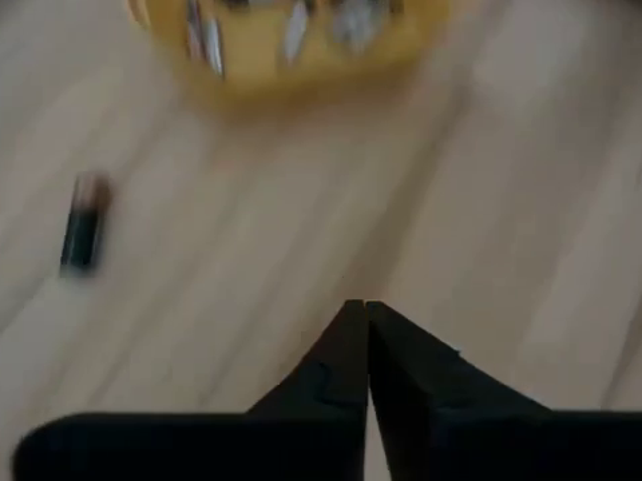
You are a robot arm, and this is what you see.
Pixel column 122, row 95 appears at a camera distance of 22 cm.
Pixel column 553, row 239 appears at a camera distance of 22 cm.
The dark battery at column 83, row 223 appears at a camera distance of 20 cm.
